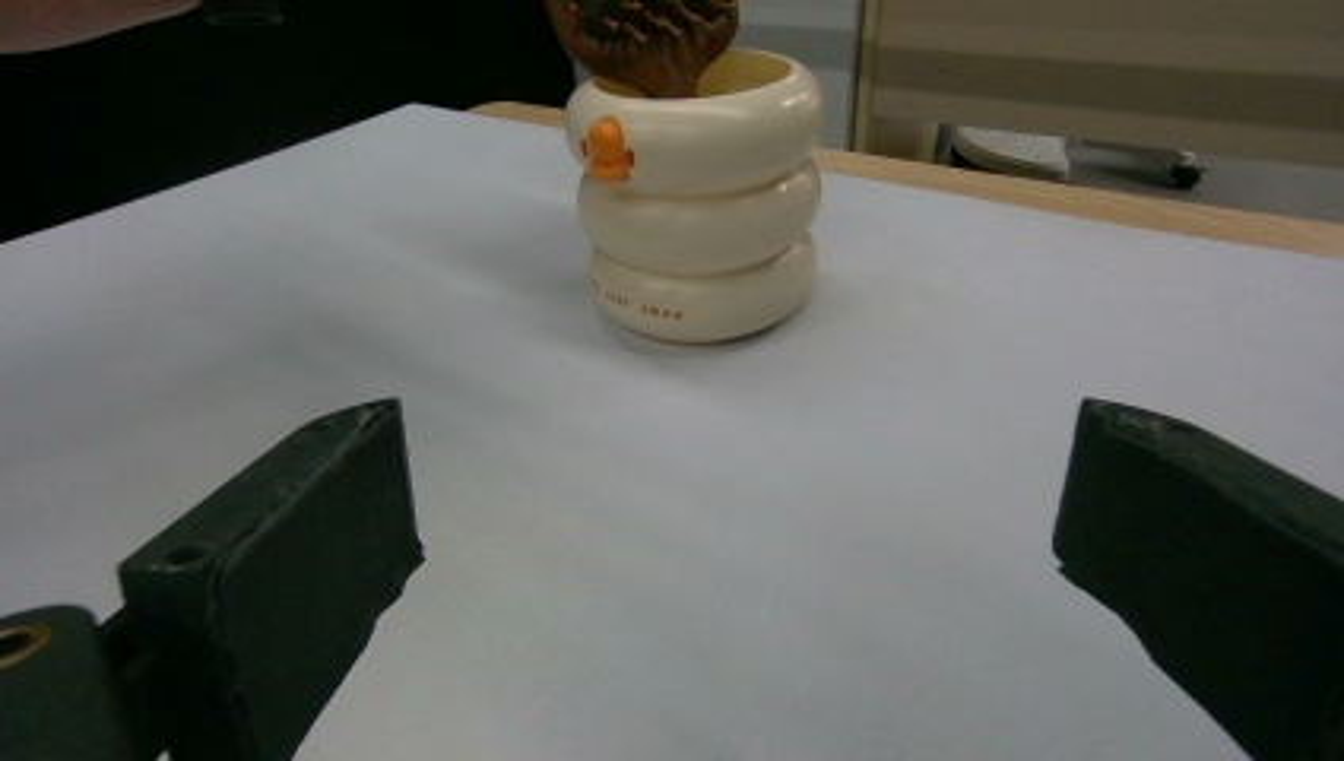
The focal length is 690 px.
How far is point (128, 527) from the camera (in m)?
0.23
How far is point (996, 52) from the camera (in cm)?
126.2
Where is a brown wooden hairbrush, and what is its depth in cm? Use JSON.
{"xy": [645, 42], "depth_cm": 26.6}
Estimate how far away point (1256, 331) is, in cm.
27.4
